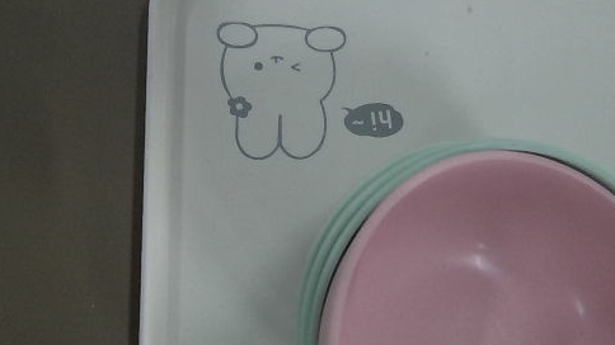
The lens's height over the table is 271 millimeters.
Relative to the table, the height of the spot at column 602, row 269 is 57 millimeters.
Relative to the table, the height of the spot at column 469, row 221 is 48 millimeters.
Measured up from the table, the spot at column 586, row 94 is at 0 millimeters.
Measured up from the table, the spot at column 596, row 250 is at 58 millimeters.
